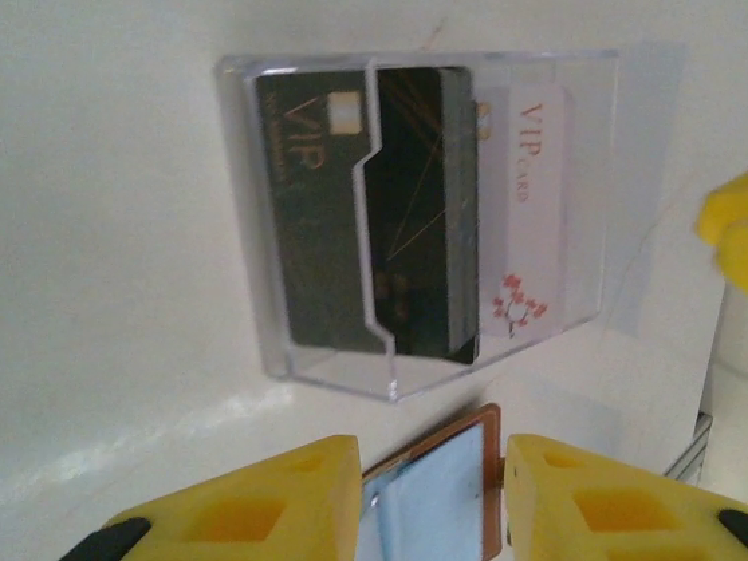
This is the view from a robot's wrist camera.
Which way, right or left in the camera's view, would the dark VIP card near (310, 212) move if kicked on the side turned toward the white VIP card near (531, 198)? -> Left.
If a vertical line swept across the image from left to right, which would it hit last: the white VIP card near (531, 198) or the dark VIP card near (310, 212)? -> The white VIP card.
